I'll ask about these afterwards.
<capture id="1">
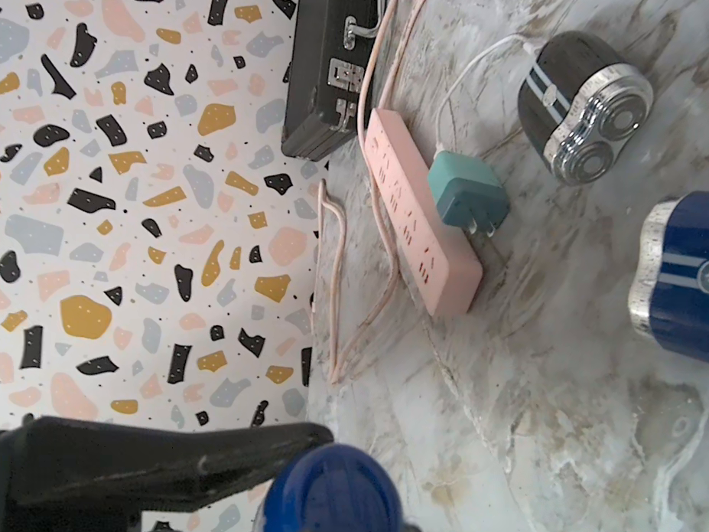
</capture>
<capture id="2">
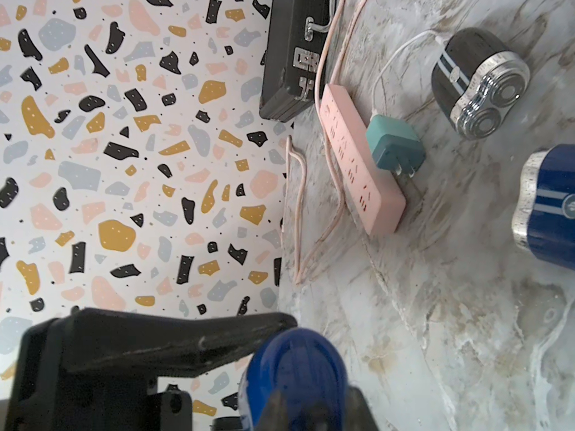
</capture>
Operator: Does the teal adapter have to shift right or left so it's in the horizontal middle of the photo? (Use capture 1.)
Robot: Left.
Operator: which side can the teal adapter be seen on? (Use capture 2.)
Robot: Right.
